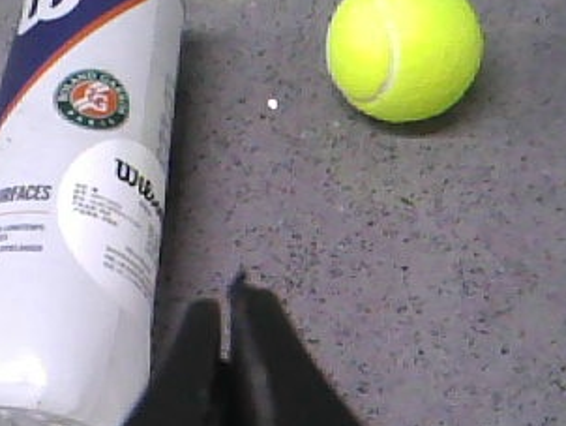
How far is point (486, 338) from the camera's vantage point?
14.13 inches

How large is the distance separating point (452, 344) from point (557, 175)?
0.096 metres

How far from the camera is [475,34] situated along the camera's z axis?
0.392 m

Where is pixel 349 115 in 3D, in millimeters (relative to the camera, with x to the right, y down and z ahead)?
(31, -45, 425)

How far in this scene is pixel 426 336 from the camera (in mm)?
359

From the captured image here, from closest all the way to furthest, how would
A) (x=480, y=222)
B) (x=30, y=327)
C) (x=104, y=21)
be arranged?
(x=30, y=327) < (x=104, y=21) < (x=480, y=222)

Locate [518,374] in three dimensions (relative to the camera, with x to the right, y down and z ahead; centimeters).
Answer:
(8.4, 5.7, 35.1)

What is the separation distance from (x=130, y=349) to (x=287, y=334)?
20.7 centimetres

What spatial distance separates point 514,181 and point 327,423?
33.2 cm

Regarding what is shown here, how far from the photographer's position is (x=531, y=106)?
0.428 meters

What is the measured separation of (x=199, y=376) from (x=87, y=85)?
263 mm

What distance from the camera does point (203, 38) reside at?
18.01 inches

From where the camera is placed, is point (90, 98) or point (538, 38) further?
point (538, 38)

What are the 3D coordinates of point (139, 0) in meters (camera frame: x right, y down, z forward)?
(-0.060, -0.088, 0.376)

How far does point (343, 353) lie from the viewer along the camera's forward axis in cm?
35.5

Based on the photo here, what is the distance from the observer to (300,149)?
1.355 feet

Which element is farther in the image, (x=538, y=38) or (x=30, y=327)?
(x=538, y=38)

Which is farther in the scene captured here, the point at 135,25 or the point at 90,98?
the point at 135,25

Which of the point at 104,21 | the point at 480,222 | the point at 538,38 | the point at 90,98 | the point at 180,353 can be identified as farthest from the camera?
the point at 538,38

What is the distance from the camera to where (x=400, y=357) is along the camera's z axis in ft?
1.162

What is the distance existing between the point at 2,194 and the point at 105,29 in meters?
0.086

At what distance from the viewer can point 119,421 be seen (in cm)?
29.5

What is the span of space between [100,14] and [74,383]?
155 millimetres
